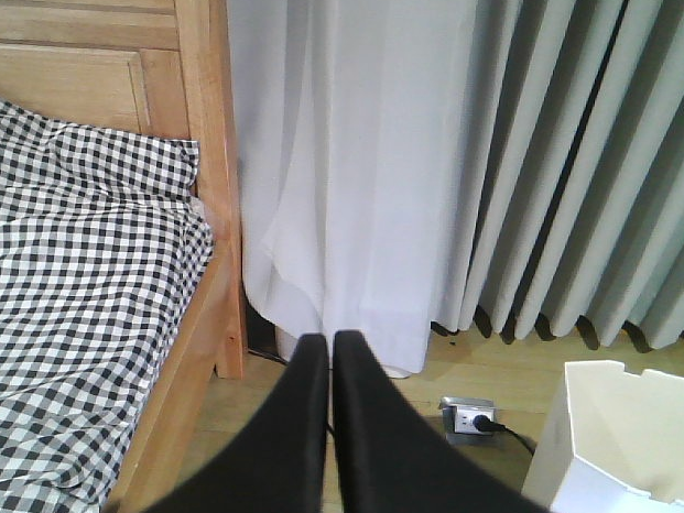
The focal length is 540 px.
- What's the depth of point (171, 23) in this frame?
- approximately 0.808 metres
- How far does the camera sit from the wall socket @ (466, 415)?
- approximately 1.221 metres
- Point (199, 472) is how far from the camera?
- approximately 0.069 metres
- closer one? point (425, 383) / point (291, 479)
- point (291, 479)
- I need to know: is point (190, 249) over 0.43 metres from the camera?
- yes
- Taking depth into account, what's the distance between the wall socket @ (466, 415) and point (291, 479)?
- approximately 1.229 metres
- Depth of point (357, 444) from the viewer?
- approximately 0.078 metres
